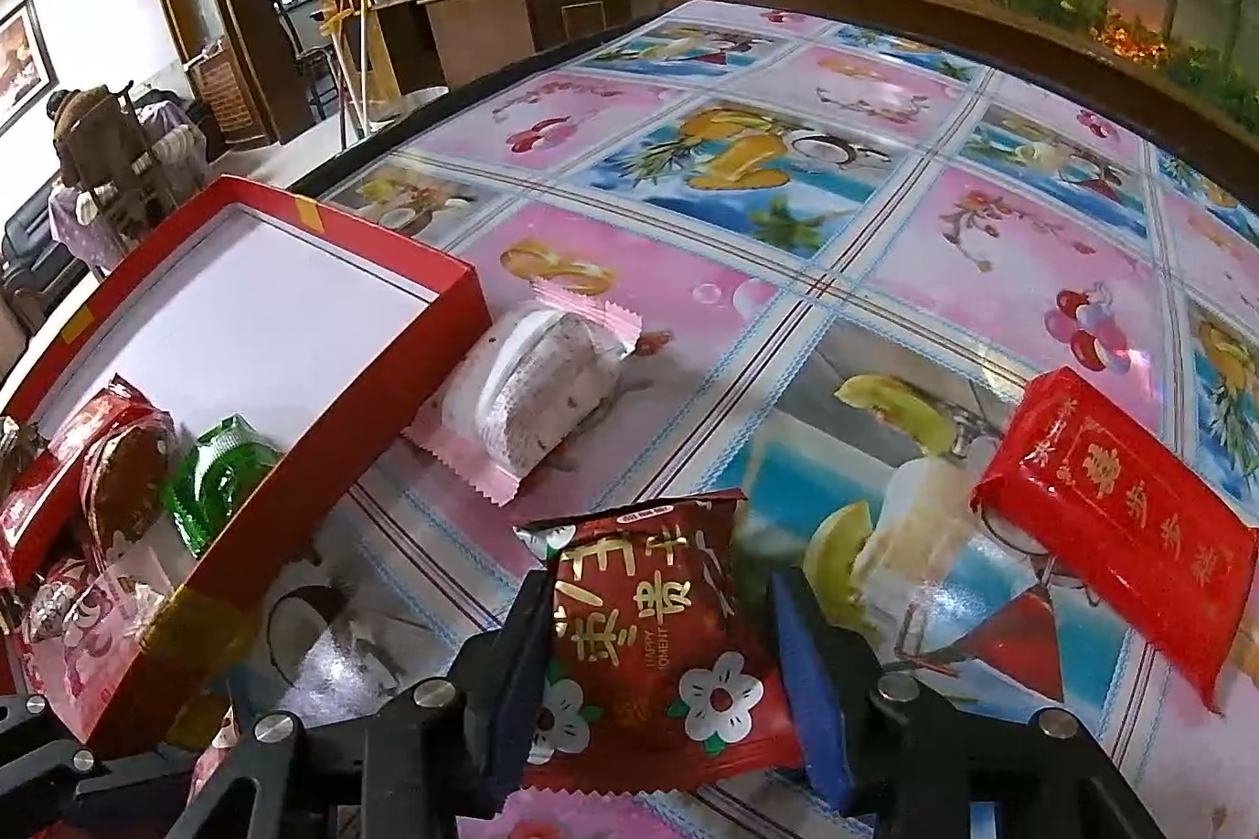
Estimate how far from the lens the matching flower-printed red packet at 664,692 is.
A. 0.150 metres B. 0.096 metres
B

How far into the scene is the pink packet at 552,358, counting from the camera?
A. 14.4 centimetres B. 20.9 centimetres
A

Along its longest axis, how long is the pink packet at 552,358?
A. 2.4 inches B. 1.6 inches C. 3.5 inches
A

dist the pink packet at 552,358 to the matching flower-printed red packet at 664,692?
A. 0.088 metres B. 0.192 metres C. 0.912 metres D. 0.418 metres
A

